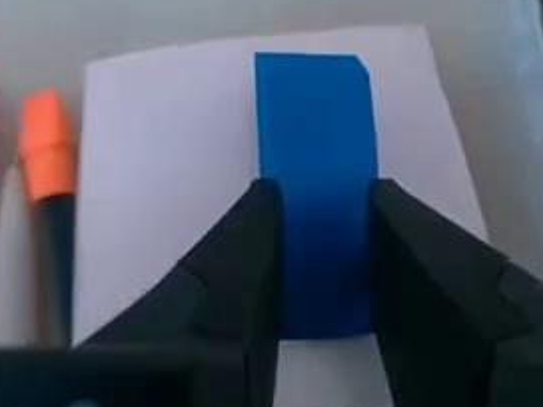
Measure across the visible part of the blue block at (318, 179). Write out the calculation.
Physical size ≈ 4.6 cm
Edges: (313, 54), (325, 337)
Size in pixels = √((325 − 313)² + (337 − 54)²) = 283 px
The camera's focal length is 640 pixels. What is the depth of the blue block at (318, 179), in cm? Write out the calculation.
Depth = focal length × physical size ÷ size in pixels = 640 × 4.6 ÷ 283 = 10.4 cm
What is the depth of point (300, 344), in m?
0.098
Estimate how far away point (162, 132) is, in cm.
11.5
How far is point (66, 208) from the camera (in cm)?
12.4
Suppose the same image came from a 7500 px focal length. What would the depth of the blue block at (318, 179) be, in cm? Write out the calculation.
Depth = focal length × physical size ÷ size in pixels = 7500 × 4.6 ÷ 283 = 121.9 cm
